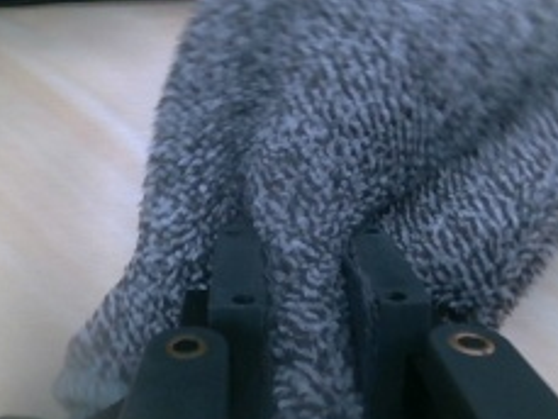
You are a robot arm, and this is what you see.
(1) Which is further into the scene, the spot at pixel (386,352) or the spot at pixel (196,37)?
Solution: spot at pixel (196,37)
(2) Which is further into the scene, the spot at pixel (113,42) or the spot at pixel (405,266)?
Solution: spot at pixel (113,42)
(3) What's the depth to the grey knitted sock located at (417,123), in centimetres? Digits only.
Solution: 8.8
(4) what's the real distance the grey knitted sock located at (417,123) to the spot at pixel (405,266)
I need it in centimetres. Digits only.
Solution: 2.5
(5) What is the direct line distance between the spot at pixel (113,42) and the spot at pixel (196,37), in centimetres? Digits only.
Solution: 6.4
